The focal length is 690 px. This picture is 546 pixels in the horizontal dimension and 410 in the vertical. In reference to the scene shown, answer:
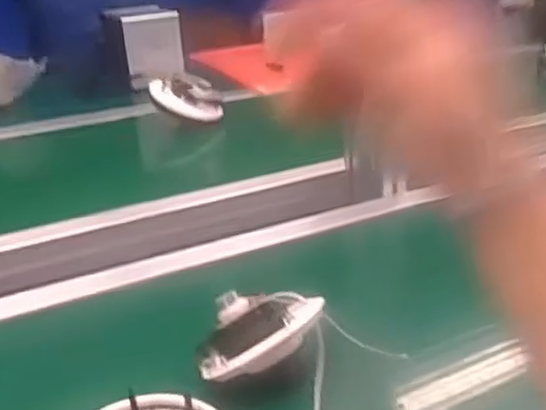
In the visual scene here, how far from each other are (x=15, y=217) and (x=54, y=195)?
9.3cm

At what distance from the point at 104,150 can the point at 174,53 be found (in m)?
0.248

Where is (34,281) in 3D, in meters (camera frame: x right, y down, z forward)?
(-0.283, 0.092, 0.851)

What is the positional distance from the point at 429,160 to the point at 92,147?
3.412 feet

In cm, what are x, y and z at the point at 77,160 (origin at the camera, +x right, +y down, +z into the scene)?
(-34.8, -7.8, 128.2)

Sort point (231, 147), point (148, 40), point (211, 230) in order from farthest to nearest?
point (148, 40) > point (231, 147) > point (211, 230)

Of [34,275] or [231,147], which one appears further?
[231,147]

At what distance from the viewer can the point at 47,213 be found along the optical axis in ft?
4.294

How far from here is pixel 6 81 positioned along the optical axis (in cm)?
132.4

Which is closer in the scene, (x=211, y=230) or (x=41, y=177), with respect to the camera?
(x=211, y=230)

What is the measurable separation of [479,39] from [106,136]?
3.447 feet

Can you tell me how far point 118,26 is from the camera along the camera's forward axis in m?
1.398

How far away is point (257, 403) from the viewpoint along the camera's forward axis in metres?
0.670

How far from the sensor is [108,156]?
4.177ft

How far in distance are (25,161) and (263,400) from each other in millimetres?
801

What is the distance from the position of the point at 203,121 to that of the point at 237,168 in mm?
98

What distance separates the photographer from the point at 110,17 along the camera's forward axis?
1436mm

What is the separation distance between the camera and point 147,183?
1.269 meters

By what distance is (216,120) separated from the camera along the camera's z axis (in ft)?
3.977

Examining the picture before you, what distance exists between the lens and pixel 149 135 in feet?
4.101

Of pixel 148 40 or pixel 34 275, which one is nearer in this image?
pixel 34 275

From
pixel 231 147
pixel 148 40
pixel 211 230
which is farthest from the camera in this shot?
pixel 148 40

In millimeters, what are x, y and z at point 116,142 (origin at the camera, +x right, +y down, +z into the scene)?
(-276, -110, 1267)
